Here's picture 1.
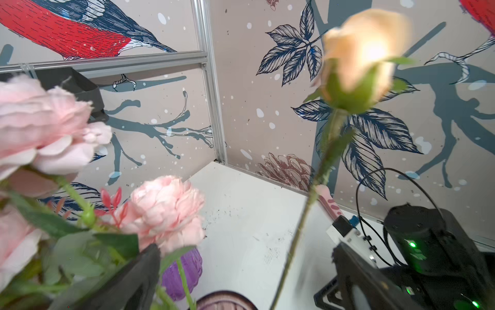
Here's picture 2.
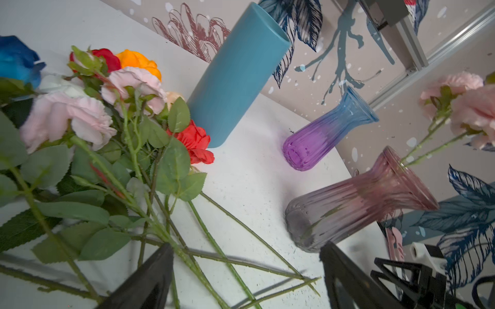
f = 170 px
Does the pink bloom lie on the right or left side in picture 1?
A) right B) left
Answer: B)
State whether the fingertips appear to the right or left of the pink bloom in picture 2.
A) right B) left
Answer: A)
